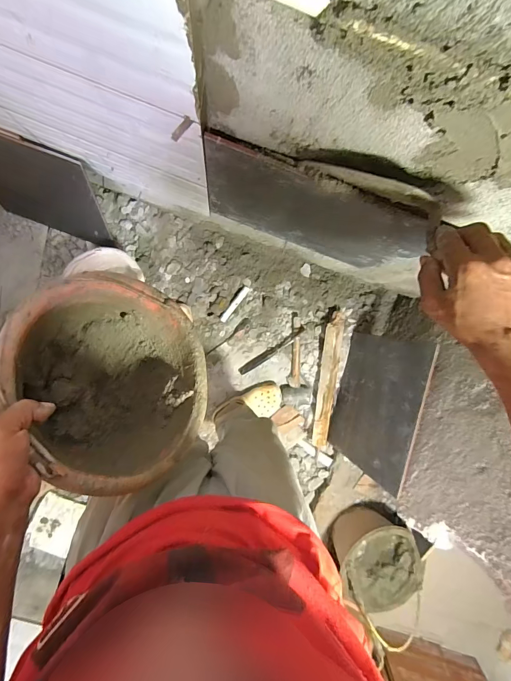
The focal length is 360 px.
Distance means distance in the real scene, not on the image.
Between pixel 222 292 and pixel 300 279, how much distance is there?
29.1cm

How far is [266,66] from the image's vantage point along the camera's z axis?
12.44 inches

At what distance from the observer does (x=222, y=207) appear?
775mm

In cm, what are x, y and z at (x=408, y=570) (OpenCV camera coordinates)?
(50.8, 76.6, 123.1)

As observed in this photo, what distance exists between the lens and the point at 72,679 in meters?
0.19

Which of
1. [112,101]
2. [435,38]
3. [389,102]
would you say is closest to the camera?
[435,38]

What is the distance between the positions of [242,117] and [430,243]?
264 millimetres

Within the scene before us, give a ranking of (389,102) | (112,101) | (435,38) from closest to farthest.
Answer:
(435,38) < (389,102) < (112,101)

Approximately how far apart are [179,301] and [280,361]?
418mm

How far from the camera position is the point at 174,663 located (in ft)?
0.69

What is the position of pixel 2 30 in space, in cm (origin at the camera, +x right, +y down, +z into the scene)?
(-26.8, -32.9, 35.7)

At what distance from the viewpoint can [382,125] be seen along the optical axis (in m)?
0.35

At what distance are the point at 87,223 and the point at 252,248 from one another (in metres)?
0.55

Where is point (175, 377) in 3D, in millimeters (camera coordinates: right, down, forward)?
(-116, 53, 507)

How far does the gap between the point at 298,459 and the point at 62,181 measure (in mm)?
1222

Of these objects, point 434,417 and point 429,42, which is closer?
point 429,42

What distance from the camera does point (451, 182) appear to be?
1.360ft

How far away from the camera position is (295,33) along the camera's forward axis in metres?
0.27

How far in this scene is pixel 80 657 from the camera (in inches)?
8.05

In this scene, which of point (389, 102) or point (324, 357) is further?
point (324, 357)

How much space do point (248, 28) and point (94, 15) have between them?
0.14 metres

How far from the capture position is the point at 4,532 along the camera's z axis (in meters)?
0.29

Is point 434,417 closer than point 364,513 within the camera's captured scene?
Yes
